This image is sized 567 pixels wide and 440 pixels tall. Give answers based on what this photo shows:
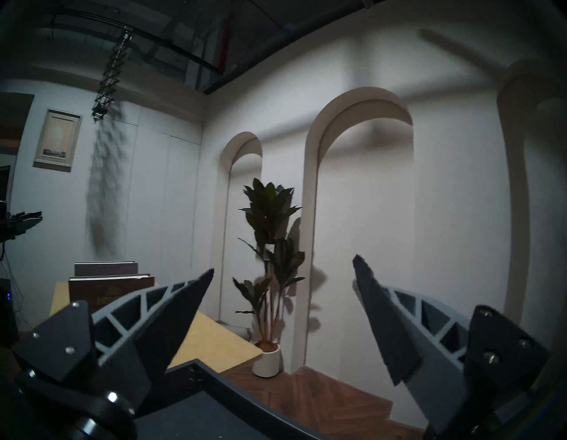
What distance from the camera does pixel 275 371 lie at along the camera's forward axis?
1.589 m

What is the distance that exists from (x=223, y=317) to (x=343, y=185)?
207.7 centimetres

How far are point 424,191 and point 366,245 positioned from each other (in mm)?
551

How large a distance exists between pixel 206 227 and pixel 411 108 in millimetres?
2332

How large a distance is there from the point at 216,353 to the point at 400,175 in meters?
1.458

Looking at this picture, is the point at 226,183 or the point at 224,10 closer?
the point at 226,183

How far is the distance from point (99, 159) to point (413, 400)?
3270 mm

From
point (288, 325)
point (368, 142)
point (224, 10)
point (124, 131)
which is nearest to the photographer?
point (368, 142)

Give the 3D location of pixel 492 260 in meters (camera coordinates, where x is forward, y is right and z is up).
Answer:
(0.878, 1.040, -0.192)

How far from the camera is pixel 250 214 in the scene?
5.403 feet

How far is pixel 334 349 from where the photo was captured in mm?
1602

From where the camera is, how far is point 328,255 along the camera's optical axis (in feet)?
5.640

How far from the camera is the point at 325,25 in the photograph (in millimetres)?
1683

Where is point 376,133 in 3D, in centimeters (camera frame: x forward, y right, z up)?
(152.6, 70.9, 65.0)

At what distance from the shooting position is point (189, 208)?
9.002 ft

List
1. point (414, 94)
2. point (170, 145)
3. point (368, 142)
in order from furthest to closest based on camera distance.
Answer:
point (170, 145) → point (368, 142) → point (414, 94)

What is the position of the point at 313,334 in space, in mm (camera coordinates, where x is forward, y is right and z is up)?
(1741, 278, -944)

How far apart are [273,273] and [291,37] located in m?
2.264

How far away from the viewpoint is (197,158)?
279.7cm

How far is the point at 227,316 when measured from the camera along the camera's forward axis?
250.3 cm

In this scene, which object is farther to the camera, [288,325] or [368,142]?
[288,325]

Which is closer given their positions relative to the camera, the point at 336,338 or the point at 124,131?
the point at 336,338

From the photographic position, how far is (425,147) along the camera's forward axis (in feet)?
3.738
